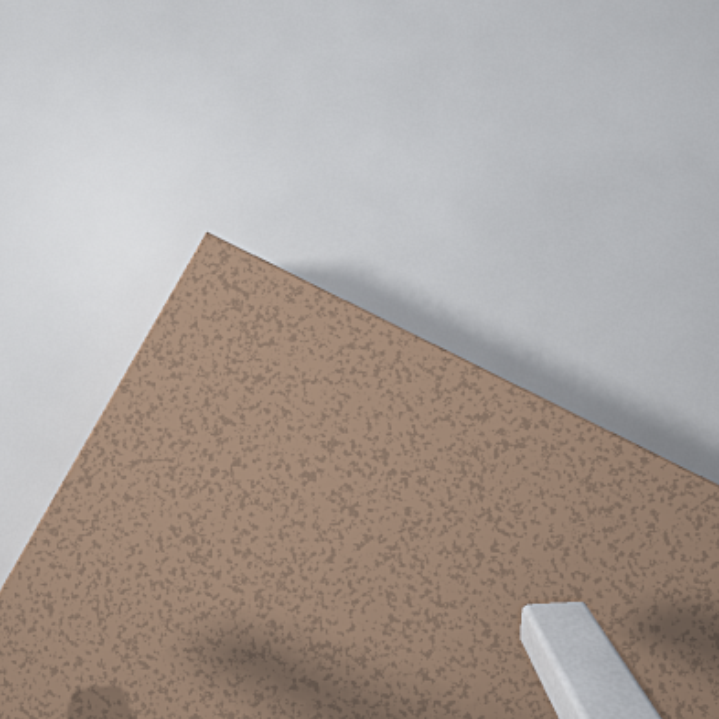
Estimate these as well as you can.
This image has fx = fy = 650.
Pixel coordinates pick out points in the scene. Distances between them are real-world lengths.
Operator: So how far is point (160, 332) from point (359, 615)? No need to be exact.
Robot: 86 millimeters
Operator: The box at (366, 608) — depth? No need to be exact.
Robot: 154 millimeters
Operator: How far is point (359, 615) from where the picture was taken? No need to be exact.
Robot: 153 millimeters
Operator: How far apart are the box at (366, 608) and point (337, 240) in real space, point to point? No need to be exact.
Robot: 107 millimeters
Operator: Distance from camera to point (337, 240) minus distance to point (160, 332): what is it? No need to be exact.
Robot: 34 millimeters
